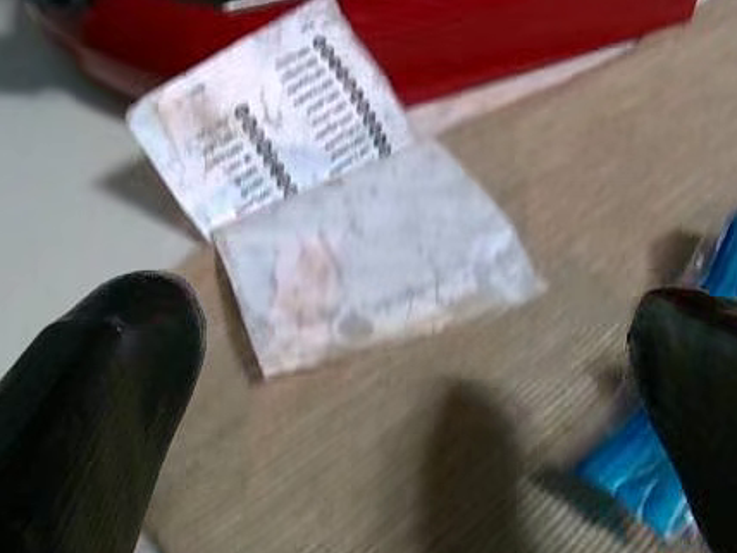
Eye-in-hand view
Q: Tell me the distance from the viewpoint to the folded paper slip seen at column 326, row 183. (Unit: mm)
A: 189mm.
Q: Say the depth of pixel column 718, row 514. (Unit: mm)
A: 82mm.
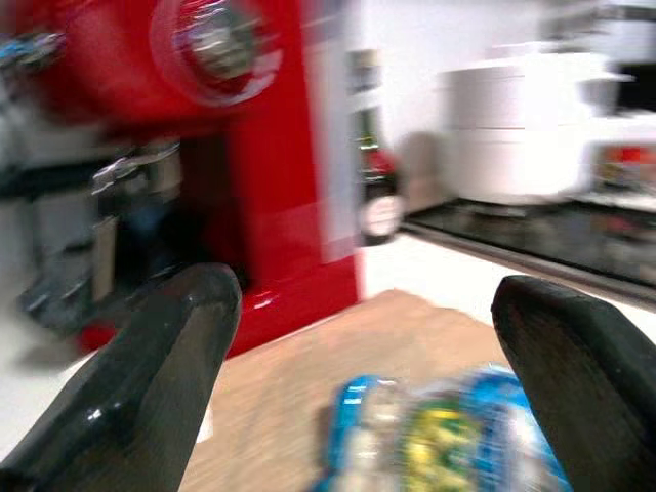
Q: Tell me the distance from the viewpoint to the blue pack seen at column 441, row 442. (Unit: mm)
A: 198mm.
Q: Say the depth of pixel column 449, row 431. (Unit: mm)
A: 202mm.
